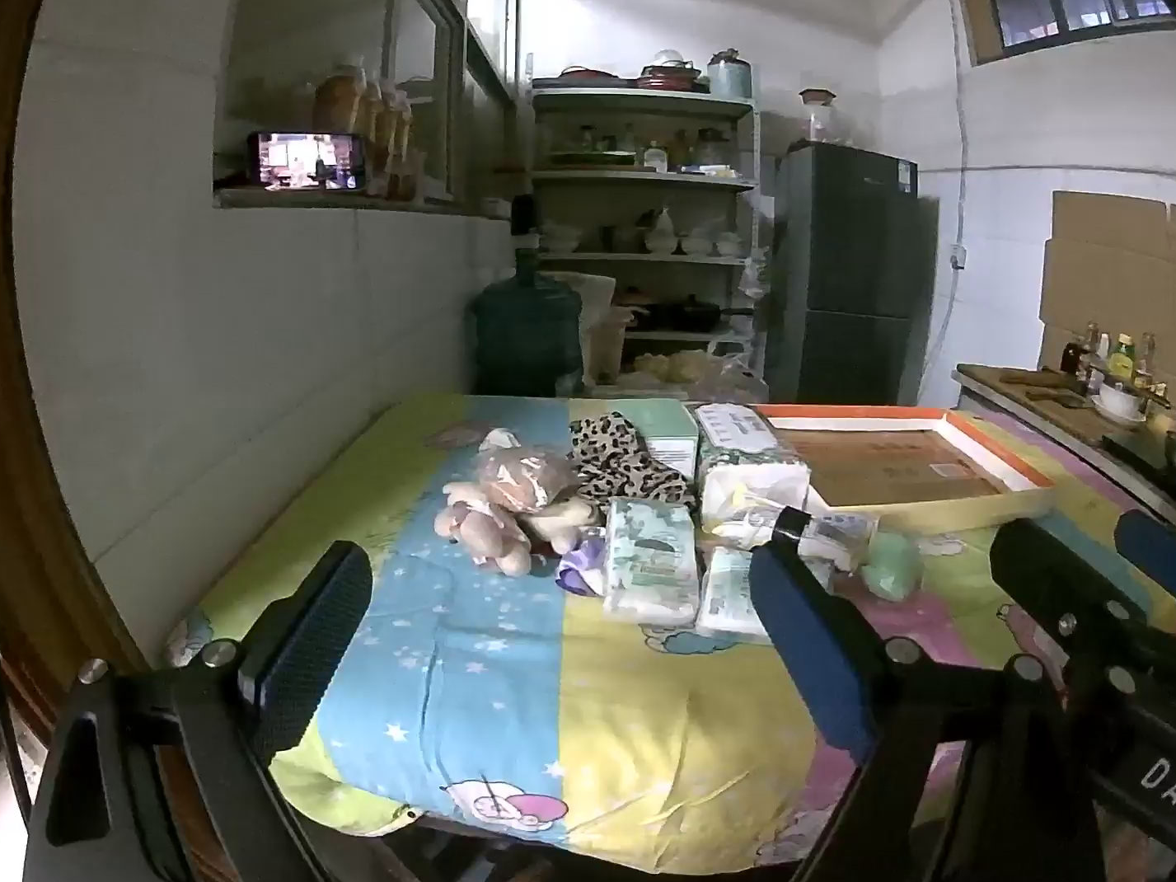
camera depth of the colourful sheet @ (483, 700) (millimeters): 221
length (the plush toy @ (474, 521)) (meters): 0.06
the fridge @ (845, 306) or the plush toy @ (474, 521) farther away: fridge
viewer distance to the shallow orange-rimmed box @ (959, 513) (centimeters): 32
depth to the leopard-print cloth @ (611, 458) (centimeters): 36
